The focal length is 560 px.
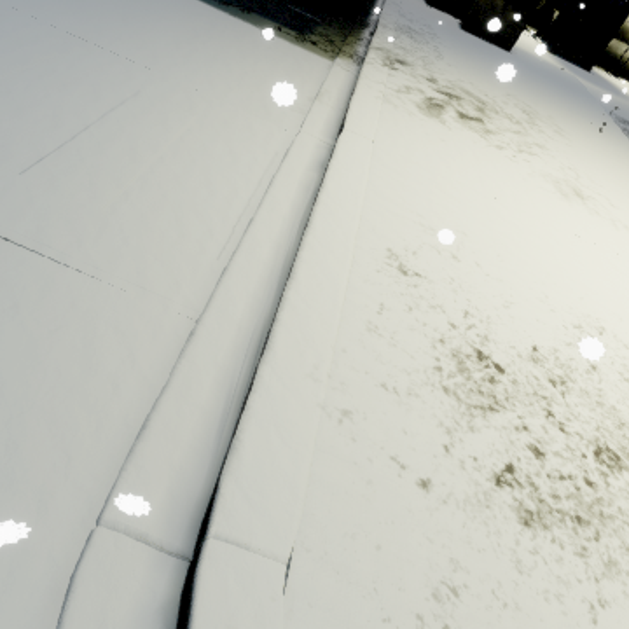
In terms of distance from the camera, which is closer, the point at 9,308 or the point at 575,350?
the point at 9,308

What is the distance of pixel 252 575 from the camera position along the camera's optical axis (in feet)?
7.07

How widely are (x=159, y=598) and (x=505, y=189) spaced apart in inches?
206

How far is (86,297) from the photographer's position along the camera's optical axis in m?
3.12

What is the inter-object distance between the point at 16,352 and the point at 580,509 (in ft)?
9.69

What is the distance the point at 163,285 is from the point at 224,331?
0.51 m

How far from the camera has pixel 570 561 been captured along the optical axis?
2805 millimetres

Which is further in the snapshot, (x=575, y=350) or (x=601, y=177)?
(x=601, y=177)

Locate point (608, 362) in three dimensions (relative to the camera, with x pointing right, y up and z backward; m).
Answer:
(2.19, -0.33, -4.23)

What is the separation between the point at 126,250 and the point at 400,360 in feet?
5.96

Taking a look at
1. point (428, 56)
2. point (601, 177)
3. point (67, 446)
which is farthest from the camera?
point (428, 56)

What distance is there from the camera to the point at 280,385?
2802mm

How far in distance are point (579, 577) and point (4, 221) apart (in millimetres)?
3551

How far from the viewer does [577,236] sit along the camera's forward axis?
228 inches

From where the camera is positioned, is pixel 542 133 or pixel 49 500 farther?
pixel 542 133

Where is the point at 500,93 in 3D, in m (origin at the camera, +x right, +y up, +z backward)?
(3.23, 3.85, -9.27)

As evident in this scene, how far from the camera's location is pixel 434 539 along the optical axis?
2587 millimetres

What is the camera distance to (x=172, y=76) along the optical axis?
216 inches

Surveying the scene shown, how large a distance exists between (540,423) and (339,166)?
260 cm

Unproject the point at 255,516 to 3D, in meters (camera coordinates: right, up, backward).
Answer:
(-0.23, -0.77, -2.31)

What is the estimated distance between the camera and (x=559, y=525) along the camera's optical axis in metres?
2.93

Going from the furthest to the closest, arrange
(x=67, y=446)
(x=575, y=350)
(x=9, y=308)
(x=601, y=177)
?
(x=601, y=177) > (x=575, y=350) > (x=9, y=308) > (x=67, y=446)

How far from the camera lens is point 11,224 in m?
3.24
